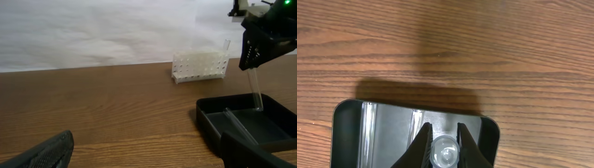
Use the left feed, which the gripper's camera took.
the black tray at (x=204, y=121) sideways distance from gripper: 111 mm to the right.
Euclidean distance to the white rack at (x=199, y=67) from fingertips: 430 mm.
